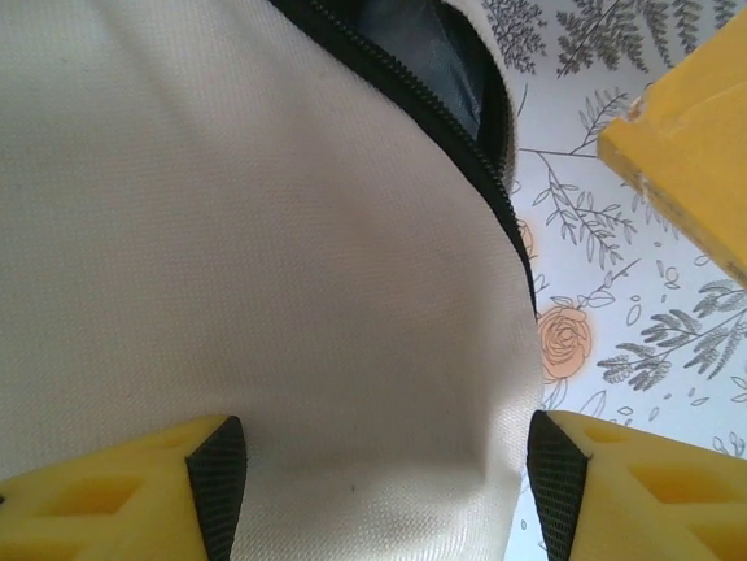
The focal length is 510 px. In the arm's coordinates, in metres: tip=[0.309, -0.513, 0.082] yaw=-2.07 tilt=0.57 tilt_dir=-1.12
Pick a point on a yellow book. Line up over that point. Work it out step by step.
Yellow book: at (700, 144)
Where the gripper would land: (376, 424)
Error right in the picture ≈ 0.066 m
Error up in the picture ≈ 0.056 m
Picture right, in the arm's axes = (cos(yaw), sin(yaw)) = (cos(-2.07), sin(-2.07)) = (-0.479, -0.878)
Picture up, in the arm's axes = (-sin(yaw), cos(yaw)) = (0.878, -0.479)
Move = error right * picture right + error up * picture up = 0.066 * (-0.479, -0.878) + 0.056 * (0.878, -0.479) = (0.018, -0.085) m
New position = tip + move = (0.309, -0.513) + (0.018, -0.085) = (0.327, -0.598) m
Distance to move = sqrt(0.018^2 + (-0.085)^2) = 0.087 m
Already lined up (within 0.02 m)? 0.087 >= 0.02, so no
